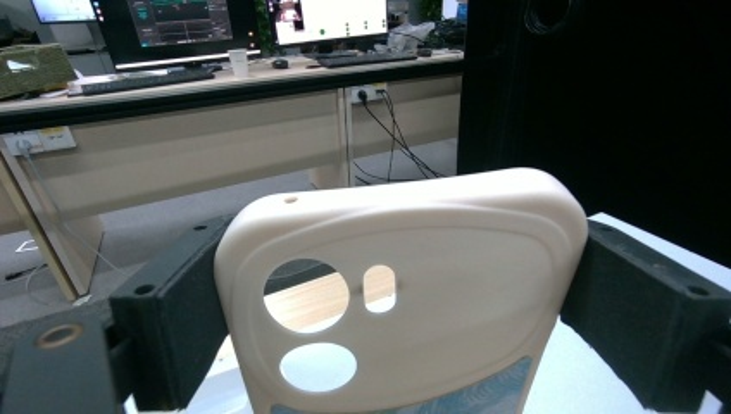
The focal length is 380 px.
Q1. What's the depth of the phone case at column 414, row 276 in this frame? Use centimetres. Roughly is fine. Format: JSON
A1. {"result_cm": 8}

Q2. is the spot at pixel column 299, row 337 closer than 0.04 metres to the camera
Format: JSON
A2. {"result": false}

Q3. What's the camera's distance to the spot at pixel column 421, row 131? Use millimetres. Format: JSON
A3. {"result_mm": 1879}

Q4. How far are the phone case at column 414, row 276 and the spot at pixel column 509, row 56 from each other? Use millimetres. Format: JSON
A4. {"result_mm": 1389}

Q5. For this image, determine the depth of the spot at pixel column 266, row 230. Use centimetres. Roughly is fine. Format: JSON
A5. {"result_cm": 7}

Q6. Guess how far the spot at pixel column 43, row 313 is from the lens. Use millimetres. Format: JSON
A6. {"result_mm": 1429}

